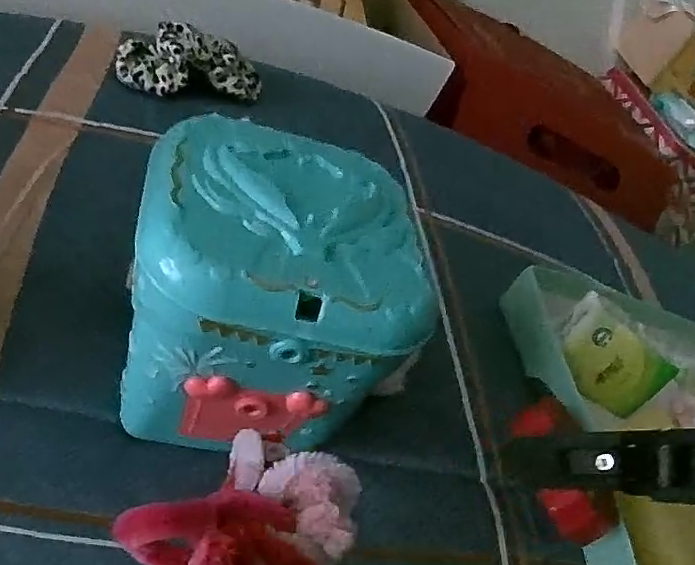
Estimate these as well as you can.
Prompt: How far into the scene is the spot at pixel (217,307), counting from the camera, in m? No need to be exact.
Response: Somewhere near 0.14 m.

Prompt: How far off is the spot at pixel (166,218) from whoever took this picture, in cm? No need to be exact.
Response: It's 15 cm away.

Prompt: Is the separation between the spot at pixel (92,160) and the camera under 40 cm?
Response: Yep

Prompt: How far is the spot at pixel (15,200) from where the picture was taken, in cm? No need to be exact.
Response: 24 cm from the camera.

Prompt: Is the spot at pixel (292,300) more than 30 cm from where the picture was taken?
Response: Nope

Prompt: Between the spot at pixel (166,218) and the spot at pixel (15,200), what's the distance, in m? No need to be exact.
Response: approx 0.13 m

